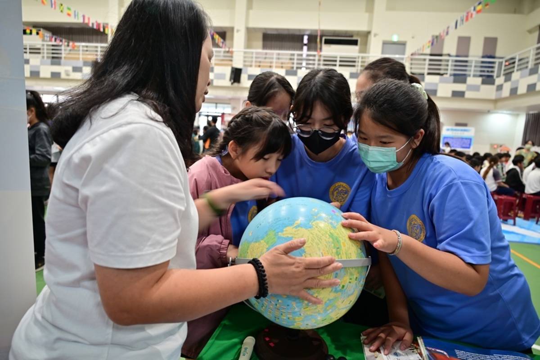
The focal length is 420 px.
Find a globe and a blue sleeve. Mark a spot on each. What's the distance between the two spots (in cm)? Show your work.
Globe: at (316, 245), depth ≈ 90.0 cm
Blue sleeve: at (462, 221), depth ≈ 99.7 cm
Gap across the image ≈ 36.0 cm
Depth gap = 99.7 - 90.0 = 9.7 cm
Straight-line distance = sqrt(gap across the image^2 + depth gap^2) = sqrt(36.0^2 + 9.7^2) = 37.3 cm
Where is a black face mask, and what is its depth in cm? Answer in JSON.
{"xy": [318, 142], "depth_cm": 128.7}
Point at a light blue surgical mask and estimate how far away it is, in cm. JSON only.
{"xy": [381, 157], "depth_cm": 113.3}
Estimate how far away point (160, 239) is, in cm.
66.9
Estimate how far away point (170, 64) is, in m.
0.777
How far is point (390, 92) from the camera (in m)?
1.093
